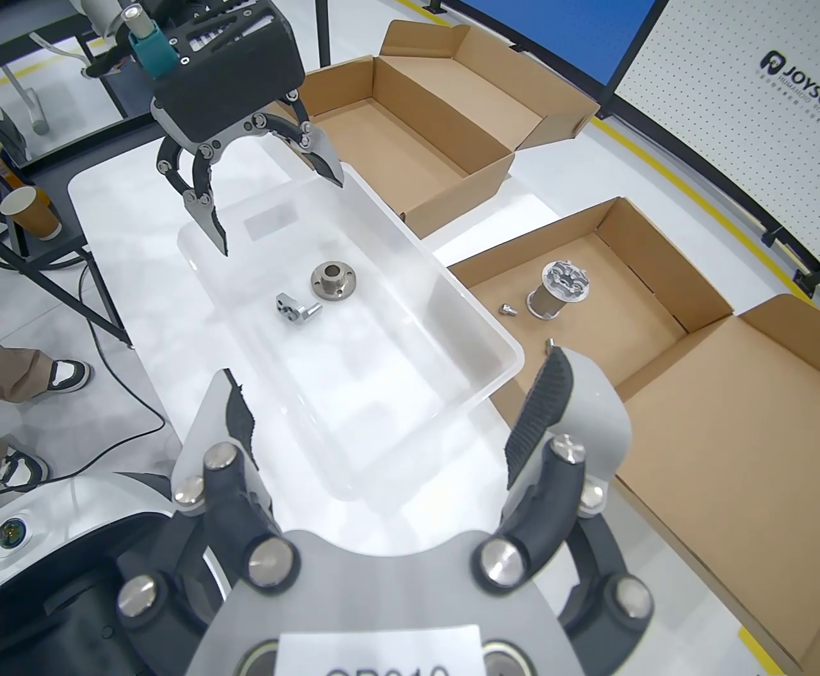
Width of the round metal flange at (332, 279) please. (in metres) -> About 0.056 m.
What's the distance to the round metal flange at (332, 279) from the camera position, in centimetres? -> About 36.7 cm.
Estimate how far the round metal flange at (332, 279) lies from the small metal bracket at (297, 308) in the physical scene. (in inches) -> About 2.1 in.
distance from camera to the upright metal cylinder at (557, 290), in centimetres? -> About 35.0 cm.
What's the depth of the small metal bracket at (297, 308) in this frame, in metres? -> About 0.347 m.
